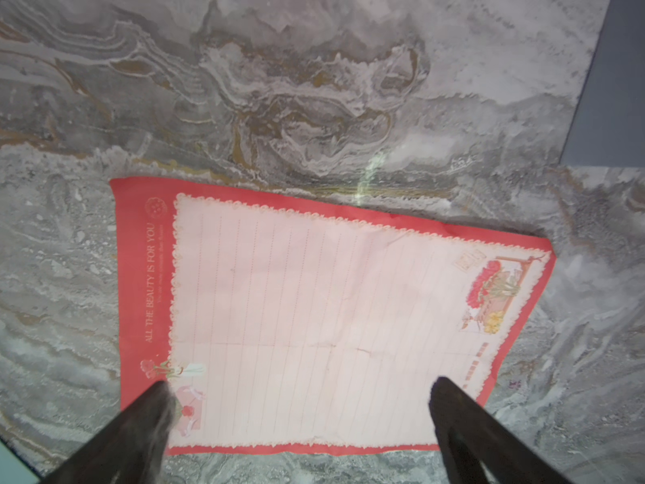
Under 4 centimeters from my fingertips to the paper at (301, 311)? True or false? false
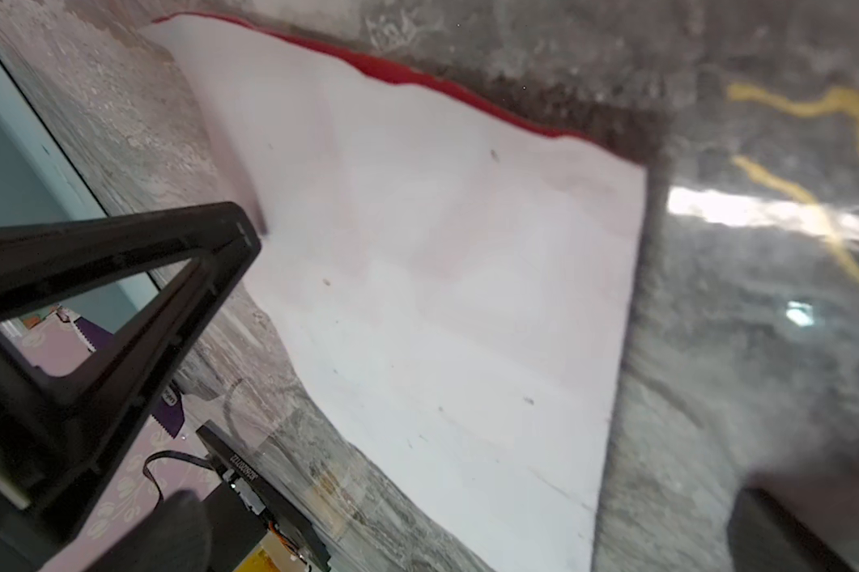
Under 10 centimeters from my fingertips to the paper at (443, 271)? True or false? true
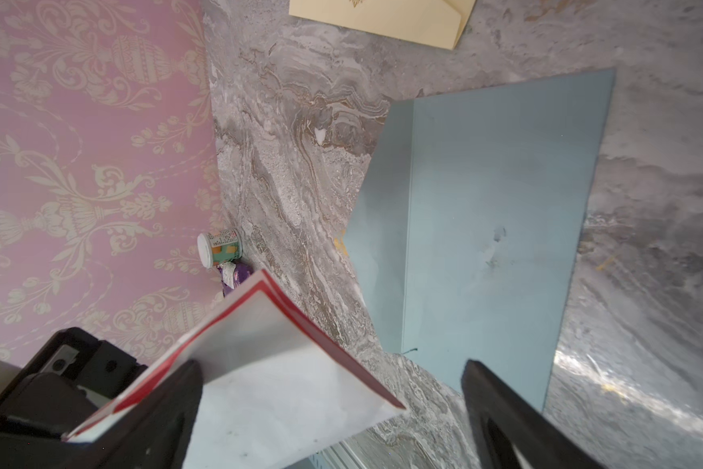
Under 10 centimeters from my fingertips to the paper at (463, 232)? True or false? false
